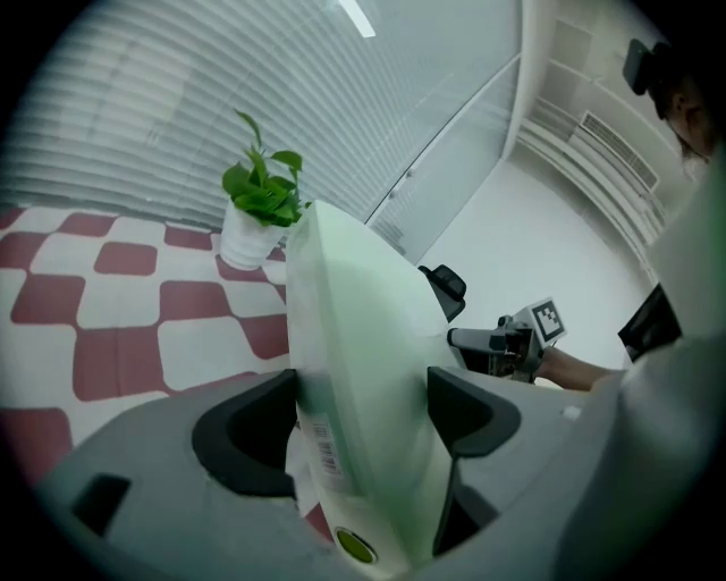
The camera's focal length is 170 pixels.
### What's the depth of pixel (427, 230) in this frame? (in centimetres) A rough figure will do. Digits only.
123

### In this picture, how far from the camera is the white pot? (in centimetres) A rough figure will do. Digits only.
22

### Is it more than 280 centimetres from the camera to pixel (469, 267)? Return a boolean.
False

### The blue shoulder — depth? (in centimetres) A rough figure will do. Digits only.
No blue shoulder in this image

